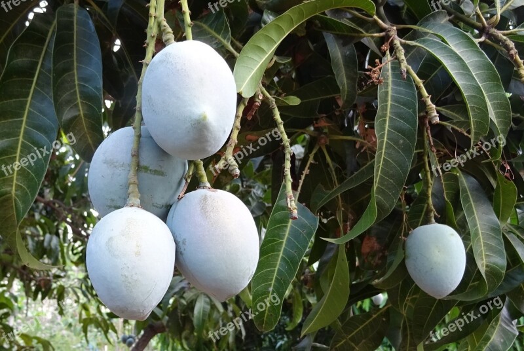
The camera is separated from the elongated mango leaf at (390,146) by 80.7 centimetres.
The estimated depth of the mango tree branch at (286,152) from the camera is 73.3 centimetres.
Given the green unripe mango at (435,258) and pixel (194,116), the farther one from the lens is the green unripe mango at (435,258).
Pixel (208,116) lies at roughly 61.9 centimetres from the camera.
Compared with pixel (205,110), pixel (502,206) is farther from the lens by 32.6 centimetres.
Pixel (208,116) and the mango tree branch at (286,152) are 13.5 centimetres apart.
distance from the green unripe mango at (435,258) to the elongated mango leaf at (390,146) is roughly 15.6 centimetres
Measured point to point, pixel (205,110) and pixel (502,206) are 48.2 centimetres apart.
